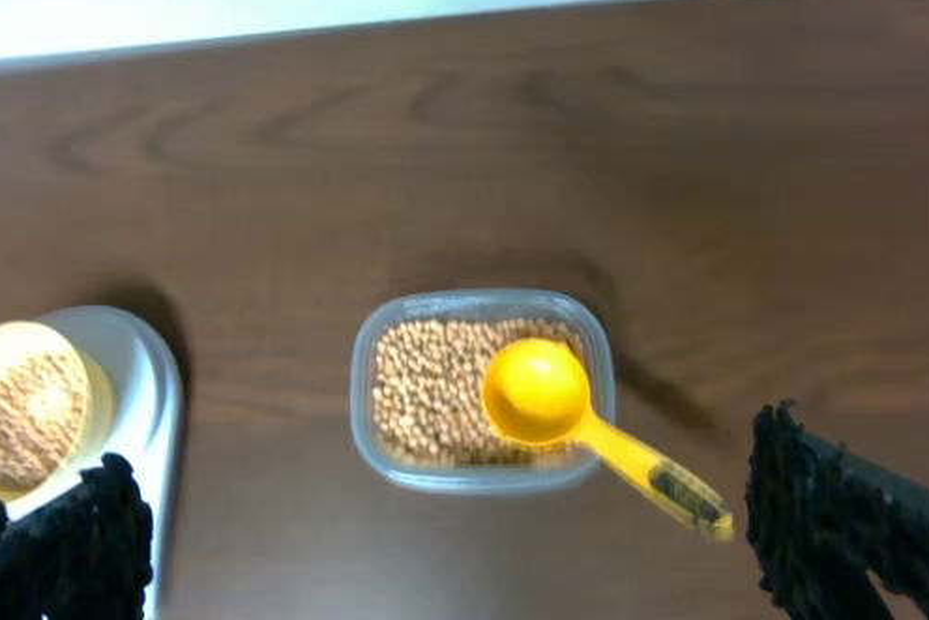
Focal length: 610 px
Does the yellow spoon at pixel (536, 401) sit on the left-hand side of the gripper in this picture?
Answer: nope
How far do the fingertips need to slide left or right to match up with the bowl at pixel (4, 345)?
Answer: left 29.3 centimeters
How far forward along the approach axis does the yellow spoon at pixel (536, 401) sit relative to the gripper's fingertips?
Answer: approx. 23.3 centimeters
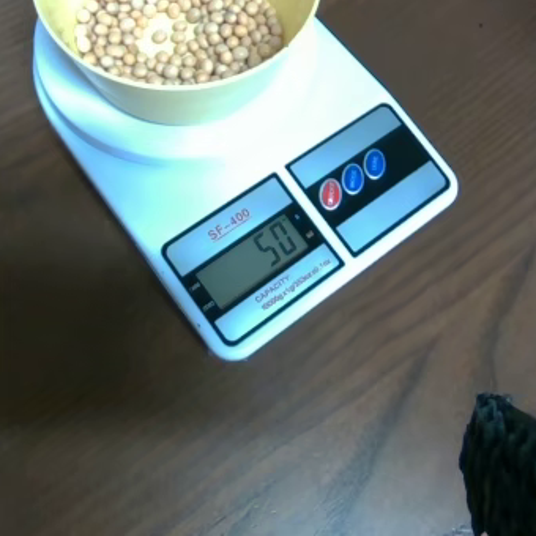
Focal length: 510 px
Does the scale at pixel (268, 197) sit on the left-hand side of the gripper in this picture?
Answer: nope
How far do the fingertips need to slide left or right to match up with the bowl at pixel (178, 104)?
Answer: left 2.1 centimeters
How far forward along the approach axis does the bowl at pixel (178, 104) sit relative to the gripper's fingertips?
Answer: approx. 14.9 centimeters
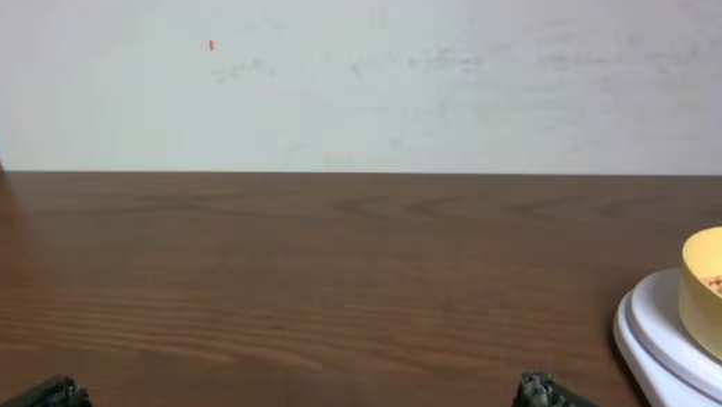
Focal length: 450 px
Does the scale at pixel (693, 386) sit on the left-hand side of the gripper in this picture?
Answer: nope
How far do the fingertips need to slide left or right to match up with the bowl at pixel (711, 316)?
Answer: right 23.8 centimeters
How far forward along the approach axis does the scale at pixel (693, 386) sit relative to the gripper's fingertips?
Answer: approx. 12.2 centimeters
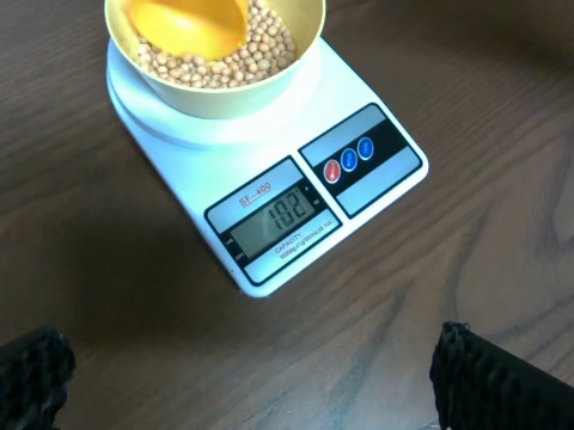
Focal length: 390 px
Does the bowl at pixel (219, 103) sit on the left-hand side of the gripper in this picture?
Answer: yep
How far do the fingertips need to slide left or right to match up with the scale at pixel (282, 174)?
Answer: right 1.8 centimeters
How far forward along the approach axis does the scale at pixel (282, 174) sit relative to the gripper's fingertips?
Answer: approx. 16.0 centimeters
